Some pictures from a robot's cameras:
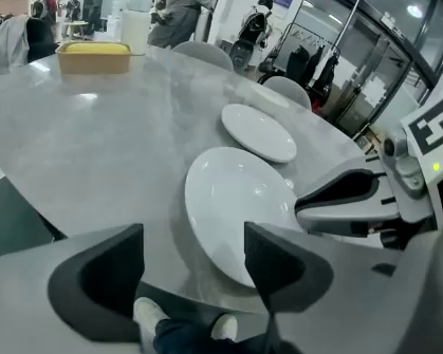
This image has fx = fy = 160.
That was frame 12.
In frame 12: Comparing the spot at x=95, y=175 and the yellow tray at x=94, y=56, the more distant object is the yellow tray at x=94, y=56.
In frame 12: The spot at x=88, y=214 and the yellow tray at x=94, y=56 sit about 30.9cm from each other.
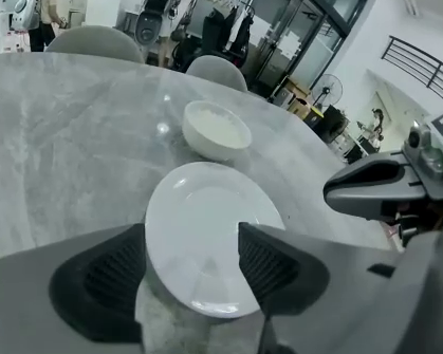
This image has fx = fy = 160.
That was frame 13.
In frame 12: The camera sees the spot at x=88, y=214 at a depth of 10.5cm.
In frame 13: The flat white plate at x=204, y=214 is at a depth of 16.6cm.
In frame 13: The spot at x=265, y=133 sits 37.8cm from the camera.
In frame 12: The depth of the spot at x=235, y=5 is 185.2cm.
